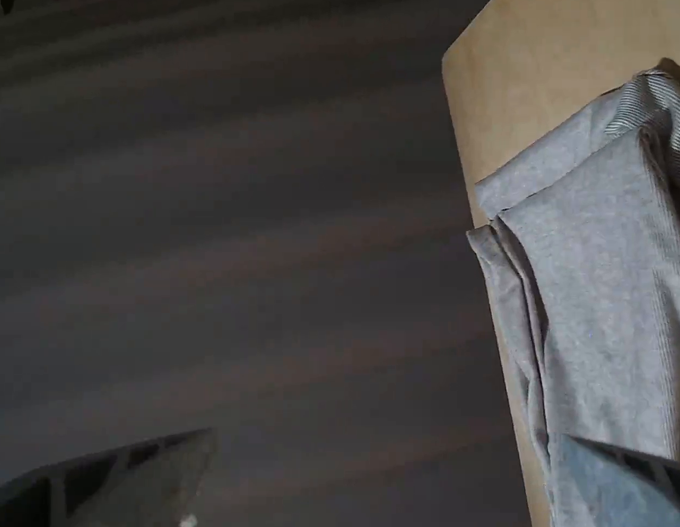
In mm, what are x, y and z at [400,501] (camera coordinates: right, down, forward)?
(118, 486, 1042)

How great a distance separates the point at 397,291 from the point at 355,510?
0.454 m

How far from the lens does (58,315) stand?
983 mm

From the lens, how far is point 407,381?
1.035 meters

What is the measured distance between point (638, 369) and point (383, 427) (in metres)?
0.837

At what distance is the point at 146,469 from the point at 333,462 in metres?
1.006

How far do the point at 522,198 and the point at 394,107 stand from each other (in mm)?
685

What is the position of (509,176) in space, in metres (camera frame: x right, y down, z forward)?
(0.127, -0.068, 0.394)

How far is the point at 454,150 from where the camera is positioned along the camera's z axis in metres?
1.035

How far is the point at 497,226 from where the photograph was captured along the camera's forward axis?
16.55 inches

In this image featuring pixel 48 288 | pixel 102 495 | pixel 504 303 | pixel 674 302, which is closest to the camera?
pixel 102 495

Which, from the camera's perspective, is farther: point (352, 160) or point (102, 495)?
point (352, 160)

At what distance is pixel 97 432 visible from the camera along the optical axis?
0.989 metres

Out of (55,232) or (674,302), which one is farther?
(55,232)

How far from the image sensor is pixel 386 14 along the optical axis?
1024mm

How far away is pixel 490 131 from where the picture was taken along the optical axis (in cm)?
45.4

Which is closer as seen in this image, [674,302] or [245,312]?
[674,302]

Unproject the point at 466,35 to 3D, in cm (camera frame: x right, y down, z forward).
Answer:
(10.9, -20.2, 45.6)

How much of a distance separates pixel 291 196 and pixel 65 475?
3.109 feet

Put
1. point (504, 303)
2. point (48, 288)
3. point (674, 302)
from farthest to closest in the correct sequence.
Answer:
point (48, 288)
point (504, 303)
point (674, 302)

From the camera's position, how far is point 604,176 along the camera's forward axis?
0.255m

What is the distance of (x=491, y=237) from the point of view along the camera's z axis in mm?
419
